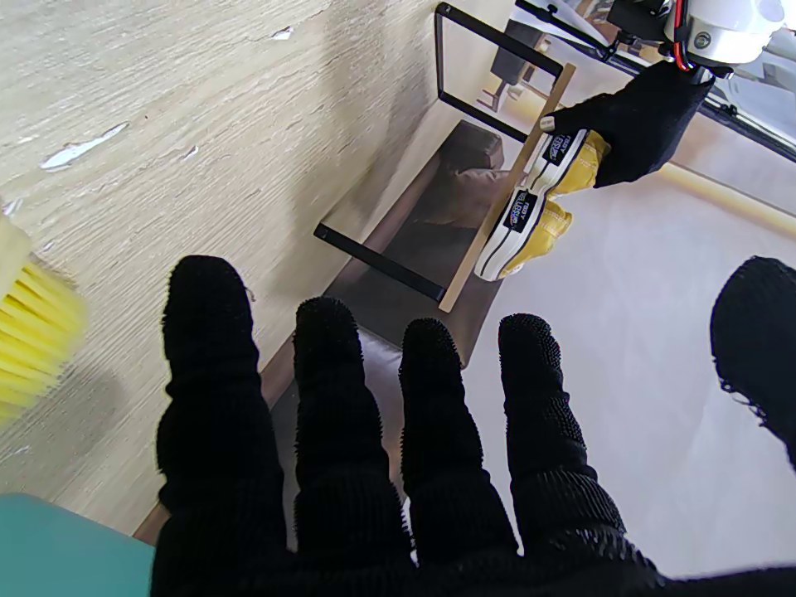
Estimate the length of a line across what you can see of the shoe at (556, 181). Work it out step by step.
Physical size ≈ 16.1 cm
Endpoints: (505, 276), (584, 130)
Apparent size = √((584 − 505)² + (276 − 130)²) = 166 px
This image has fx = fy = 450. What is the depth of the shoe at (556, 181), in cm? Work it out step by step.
Depth = focal length × physical size ÷ apparent size = 450 × 16.1 ÷ 166 = 43.6 cm
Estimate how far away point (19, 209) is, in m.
0.175
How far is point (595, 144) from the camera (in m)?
0.412
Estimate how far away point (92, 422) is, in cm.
28.5
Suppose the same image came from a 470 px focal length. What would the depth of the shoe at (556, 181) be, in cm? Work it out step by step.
Depth = focal length × physical size ÷ apparent size = 470 × 16.1 ÷ 166 = 45.6 cm
